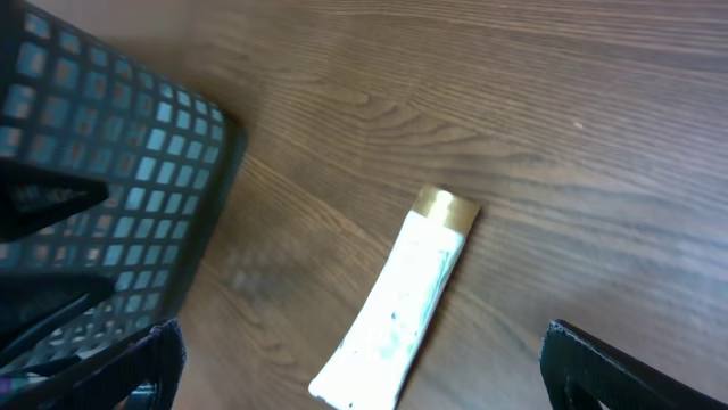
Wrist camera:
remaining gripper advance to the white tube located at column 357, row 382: 5.7 inches
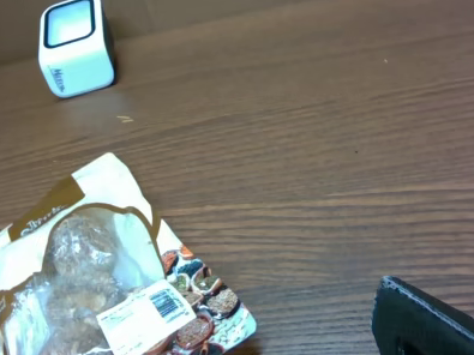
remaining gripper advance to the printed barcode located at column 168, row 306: 3.8 inches
